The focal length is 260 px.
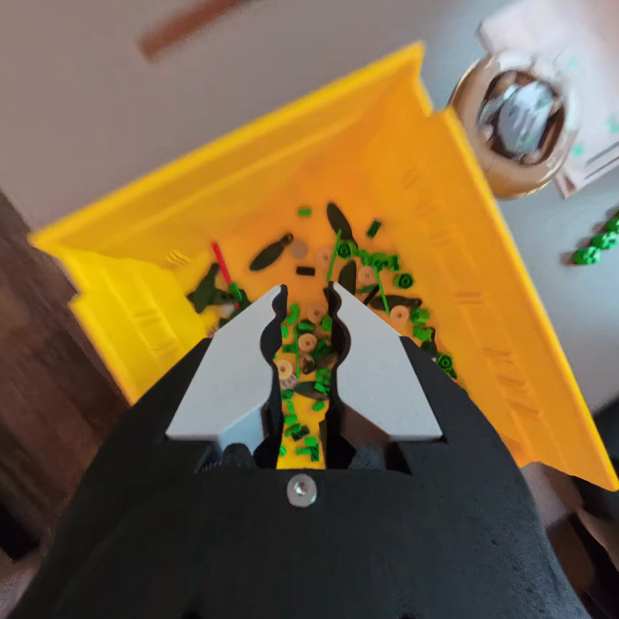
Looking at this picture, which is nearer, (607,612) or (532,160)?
(532,160)

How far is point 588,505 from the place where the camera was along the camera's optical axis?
0.27 meters

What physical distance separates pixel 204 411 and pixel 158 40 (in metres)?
0.30

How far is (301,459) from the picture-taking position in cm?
24.2

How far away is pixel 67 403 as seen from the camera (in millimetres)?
908

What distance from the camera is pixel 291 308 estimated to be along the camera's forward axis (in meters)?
0.23

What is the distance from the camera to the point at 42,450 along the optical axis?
0.91 m

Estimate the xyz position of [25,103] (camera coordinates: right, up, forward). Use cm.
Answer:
(-22.9, 16.6, 20.9)

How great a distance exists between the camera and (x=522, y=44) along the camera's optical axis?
0.24 metres

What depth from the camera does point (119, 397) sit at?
0.92 m

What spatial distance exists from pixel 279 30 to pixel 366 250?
7.96 inches

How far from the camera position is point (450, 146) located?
0.14 meters

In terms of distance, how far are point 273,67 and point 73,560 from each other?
30.8 centimetres

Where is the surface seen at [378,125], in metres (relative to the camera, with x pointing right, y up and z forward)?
(0.047, 0.124, 0.176)

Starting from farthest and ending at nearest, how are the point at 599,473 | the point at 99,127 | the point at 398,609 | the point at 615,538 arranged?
the point at 615,538, the point at 99,127, the point at 599,473, the point at 398,609

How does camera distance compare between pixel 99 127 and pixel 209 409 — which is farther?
pixel 99 127

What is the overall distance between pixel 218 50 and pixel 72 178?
0.533 feet
